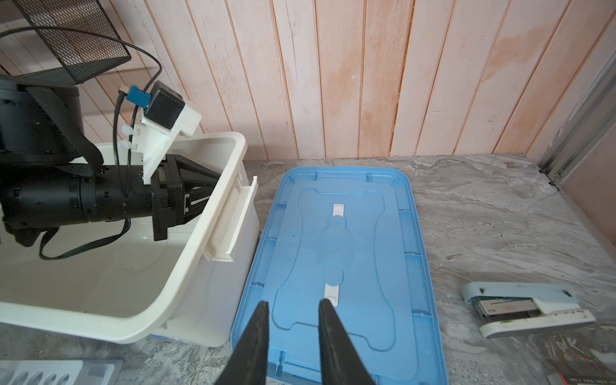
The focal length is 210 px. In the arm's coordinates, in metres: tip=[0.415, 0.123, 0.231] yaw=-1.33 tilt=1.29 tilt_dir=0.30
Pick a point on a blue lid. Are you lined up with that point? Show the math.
Blue lid: pixel (341, 242)
Going straight down, the gripper lands at: (327, 383)
Offset right in the image: about 0.041 m
Offset up in the image: about 0.160 m
Image right, in the arm's axes = (cos(yaw), sin(yaw)) = (cos(-1.33), sin(-1.33)) = (0.238, -0.971)
Image up, in the arm's axes = (-sin(yaw), cos(yaw)) = (0.971, 0.238)
Move = offset right * image right + offset up * image up = 0.041 * (0.238, -0.971) + 0.160 * (0.971, 0.238) = (0.165, -0.002) m
Goal = tip + move = (0.415, 0.123) + (0.165, -0.002) = (0.580, 0.121) m
Distance to move = sqrt(0.165^2 + (-0.002)^2) = 0.165 m
Lined up (within 0.02 m)? 0.165 >= 0.02, so no
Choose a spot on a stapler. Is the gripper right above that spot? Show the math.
Stapler: pixel (520, 308)
Going straight down, the gripper lands at: (327, 383)
Offset right in the image: about 0.221 m
Offset up in the image: about 0.052 m
Image right, in the arm's axes = (cos(yaw), sin(yaw)) = (cos(-1.33), sin(-1.33)) = (0.238, -0.971)
Image up, in the arm's axes = (-sin(yaw), cos(yaw)) = (0.971, 0.238)
Move = offset right * image right + offset up * image up = 0.221 * (0.238, -0.971) + 0.052 * (0.971, 0.238) = (0.103, -0.202) m
Goal = tip + move = (0.415, 0.123) + (0.103, -0.202) = (0.518, -0.079) m
Distance to move = sqrt(0.103^2 + (-0.202)^2) = 0.227 m
Lined up (within 0.02 m)? 0.227 >= 0.02, so no
